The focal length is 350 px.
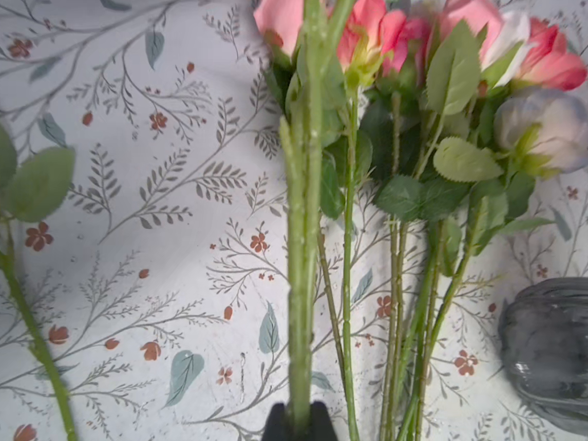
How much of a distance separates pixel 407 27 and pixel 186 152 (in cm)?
19.6

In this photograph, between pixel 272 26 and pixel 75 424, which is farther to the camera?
pixel 272 26

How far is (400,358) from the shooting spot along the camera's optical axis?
0.250 meters

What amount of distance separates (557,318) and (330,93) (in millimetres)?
215

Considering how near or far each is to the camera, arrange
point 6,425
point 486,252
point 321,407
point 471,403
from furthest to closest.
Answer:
point 486,252, point 471,403, point 6,425, point 321,407

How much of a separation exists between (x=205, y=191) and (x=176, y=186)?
0.066 feet

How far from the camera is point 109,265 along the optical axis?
0.230 m

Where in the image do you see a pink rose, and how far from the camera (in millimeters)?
(304, 236), 82 millimeters

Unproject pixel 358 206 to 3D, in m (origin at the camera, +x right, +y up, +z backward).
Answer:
(0.052, 0.011, -0.279)

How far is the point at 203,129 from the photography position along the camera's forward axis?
0.267 metres

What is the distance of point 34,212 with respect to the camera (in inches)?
8.97

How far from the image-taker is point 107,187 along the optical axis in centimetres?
24.2

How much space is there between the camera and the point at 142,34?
27.5 cm

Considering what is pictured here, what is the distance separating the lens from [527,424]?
26.4 cm

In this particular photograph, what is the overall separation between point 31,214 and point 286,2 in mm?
225

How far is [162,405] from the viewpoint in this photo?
217mm

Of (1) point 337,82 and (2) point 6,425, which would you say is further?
(1) point 337,82

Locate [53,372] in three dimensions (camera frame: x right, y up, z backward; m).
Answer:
(-0.142, -0.084, -0.203)
